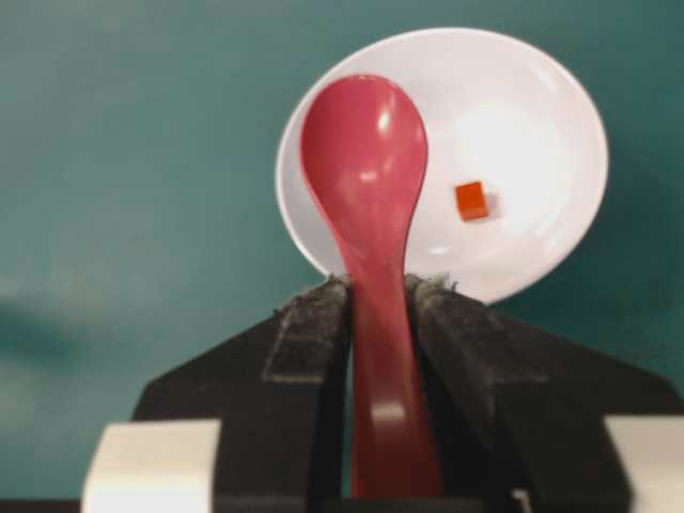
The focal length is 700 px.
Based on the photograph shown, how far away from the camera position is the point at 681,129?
0.383 m

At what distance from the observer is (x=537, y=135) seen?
0.359m

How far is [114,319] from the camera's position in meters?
0.398

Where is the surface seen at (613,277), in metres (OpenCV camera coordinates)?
(0.142, 0.006, 0.356)

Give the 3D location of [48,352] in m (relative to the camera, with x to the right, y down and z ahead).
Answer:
(-0.165, 0.049, 0.397)

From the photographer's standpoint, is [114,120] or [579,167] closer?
[579,167]

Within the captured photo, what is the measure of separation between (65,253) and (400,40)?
0.235 m

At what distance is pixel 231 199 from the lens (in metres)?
0.417

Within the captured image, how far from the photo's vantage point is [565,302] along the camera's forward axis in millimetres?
355

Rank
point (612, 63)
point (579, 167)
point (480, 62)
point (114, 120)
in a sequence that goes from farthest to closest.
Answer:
point (114, 120) → point (612, 63) → point (480, 62) → point (579, 167)

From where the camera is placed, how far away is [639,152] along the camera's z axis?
1.252 feet

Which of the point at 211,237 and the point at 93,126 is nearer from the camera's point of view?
the point at 211,237

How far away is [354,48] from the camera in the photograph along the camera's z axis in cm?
44.7

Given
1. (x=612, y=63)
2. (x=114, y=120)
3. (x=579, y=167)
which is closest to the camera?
(x=579, y=167)

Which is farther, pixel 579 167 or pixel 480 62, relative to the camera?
pixel 480 62

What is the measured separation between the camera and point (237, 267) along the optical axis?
39.8cm

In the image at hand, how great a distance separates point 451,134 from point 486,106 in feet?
0.081

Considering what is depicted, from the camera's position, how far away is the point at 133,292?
0.403m

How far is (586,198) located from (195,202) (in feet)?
0.742

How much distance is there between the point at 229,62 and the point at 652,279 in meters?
0.293

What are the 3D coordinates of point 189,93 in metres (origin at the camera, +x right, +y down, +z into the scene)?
(-0.097, -0.114, 0.457)

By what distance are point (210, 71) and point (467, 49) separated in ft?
0.601

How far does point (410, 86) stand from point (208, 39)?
0.169m
